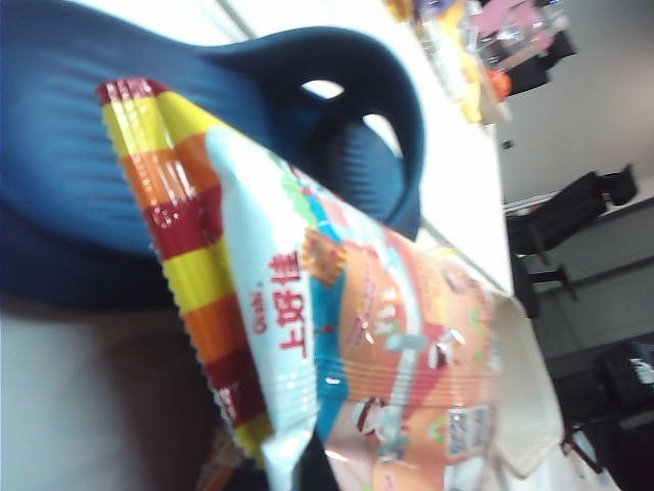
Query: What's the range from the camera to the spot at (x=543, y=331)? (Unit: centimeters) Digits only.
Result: 399.8
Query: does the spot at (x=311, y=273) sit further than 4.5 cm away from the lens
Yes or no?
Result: Yes.
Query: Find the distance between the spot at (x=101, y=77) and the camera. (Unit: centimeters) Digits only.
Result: 13.3
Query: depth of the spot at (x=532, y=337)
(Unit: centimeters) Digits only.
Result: 38.5
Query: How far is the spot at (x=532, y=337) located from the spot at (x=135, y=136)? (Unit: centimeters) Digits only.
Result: 36.9
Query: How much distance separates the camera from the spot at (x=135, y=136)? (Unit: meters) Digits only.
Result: 0.091
